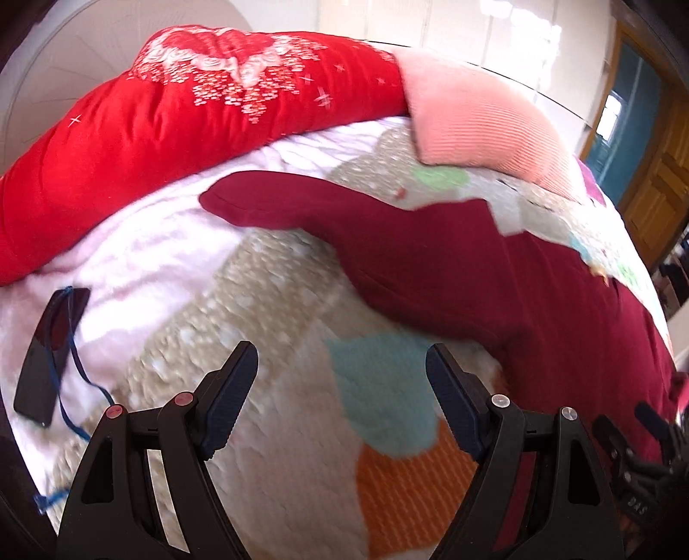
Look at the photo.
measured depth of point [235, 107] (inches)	10.2
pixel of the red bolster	[172, 116]
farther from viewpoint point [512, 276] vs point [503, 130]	point [503, 130]
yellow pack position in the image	Can't see any yellow pack
